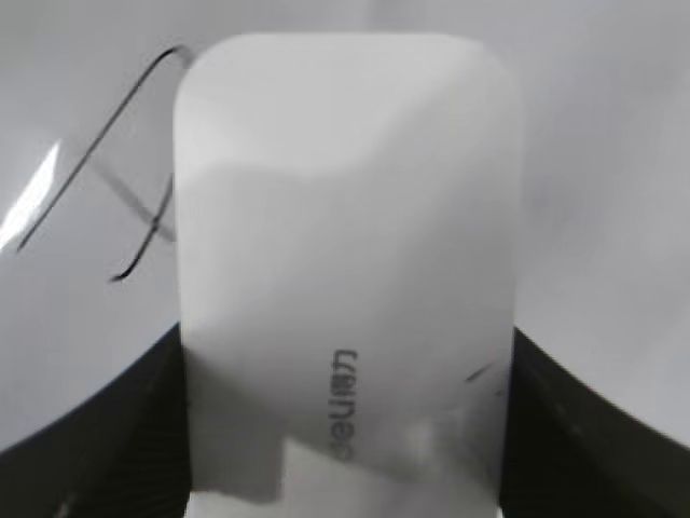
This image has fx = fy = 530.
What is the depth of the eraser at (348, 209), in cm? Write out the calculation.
Physical size ≈ 7.6 cm
Endpoints: (348, 33), (348, 462)
Apparent size = 462 - 33 = 429 px
Distance = focal length * physical size / apparent size = 530 * 7.6 / 429 = 9.4 cm
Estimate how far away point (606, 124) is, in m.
0.24
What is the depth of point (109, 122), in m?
0.24
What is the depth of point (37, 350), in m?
0.25
